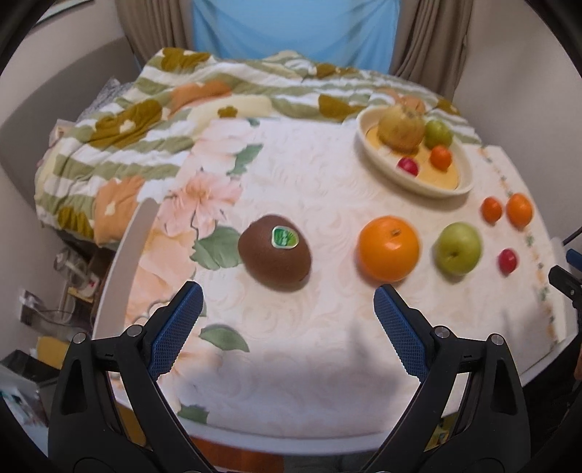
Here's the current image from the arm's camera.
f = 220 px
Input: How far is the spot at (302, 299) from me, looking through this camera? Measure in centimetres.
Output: Somewhere near 18.4 cm.
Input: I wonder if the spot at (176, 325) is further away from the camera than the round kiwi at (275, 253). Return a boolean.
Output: False
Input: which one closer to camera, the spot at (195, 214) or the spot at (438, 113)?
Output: That's the spot at (195, 214).
